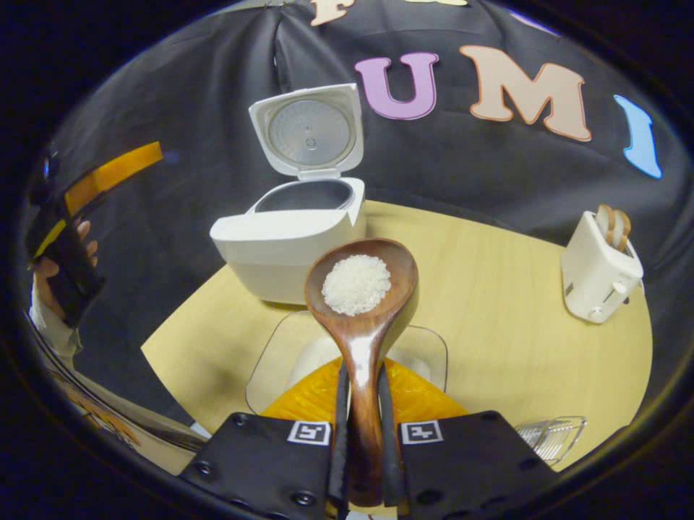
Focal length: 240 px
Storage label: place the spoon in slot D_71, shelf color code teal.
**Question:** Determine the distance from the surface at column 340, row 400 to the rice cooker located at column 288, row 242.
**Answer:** My estimate is 9.0 inches.

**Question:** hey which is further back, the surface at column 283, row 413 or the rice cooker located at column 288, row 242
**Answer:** The rice cooker located at column 288, row 242 sits farther back.

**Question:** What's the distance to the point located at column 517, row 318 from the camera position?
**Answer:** The depth is 12.2 inches.

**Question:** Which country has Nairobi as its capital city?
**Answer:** Nairobi is the capital of Kenya.

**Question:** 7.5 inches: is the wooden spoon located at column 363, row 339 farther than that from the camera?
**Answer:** No.

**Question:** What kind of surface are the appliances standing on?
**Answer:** A light wooden tabletop

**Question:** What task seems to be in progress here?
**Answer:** Scooping rice into a rice cooker

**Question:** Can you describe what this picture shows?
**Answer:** A gripper holds a wooden spoon of white rice in front of an open white rice cooker, with a white toaster on the same table and colorful letters on a black backdrop.

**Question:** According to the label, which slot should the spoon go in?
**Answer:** Slot D_71

